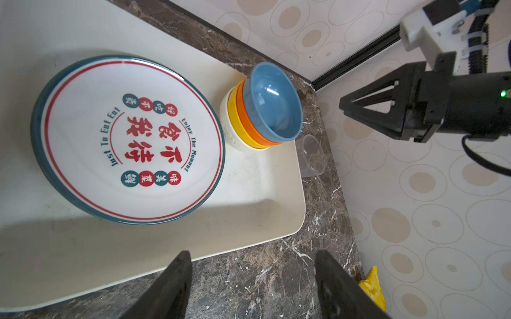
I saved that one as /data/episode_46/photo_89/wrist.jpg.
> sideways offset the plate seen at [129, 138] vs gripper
I'd say 5.9 inches to the left.
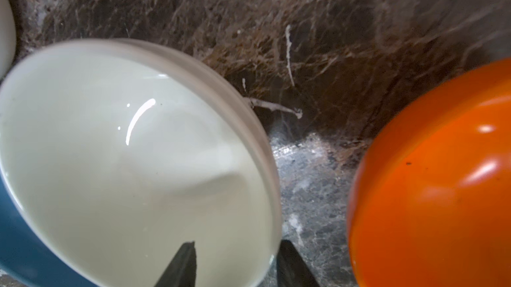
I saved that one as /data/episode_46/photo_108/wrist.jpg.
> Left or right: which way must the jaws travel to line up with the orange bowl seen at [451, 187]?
For the orange bowl seen at [451, 187], it's right.
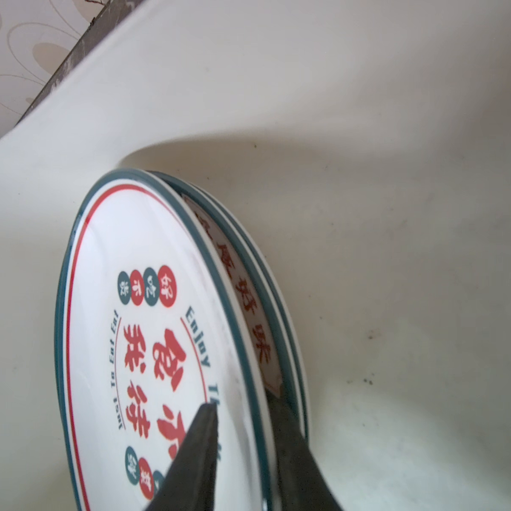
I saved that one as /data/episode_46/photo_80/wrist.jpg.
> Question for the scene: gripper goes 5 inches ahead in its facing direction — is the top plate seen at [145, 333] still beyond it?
No.
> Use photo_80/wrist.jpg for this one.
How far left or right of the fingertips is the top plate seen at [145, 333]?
Roughly 2.0 inches to the left.
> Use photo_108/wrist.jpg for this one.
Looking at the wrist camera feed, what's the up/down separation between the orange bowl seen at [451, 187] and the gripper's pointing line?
Target offset 0.5 inches up.
